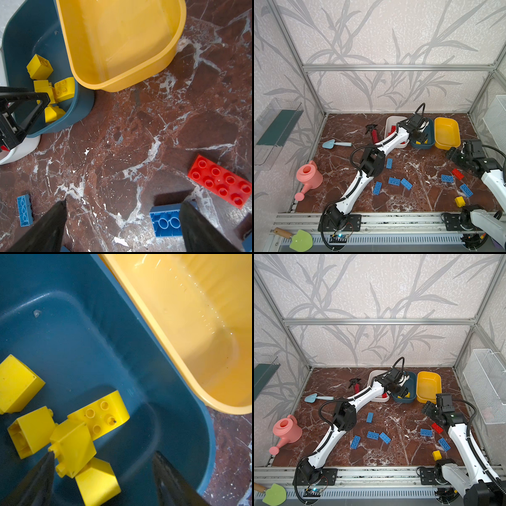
the spot at pixel (195,264) depth (from camera) ... 22 centimeters.
the teal tub near (55,330) to the tilted brick near (73,445) straight line ... 12 centimeters.
closer one (the teal tub near (55,330), the tilted brick near (73,445)) ... The tilted brick.
distance from camera to the spot at pixel (128,316) ... 12 centimeters.
the spot at pixel (204,420) distance from lens ... 12 centimeters.
sensor-to-spot at pixel (69,435) distance ... 11 centimeters.
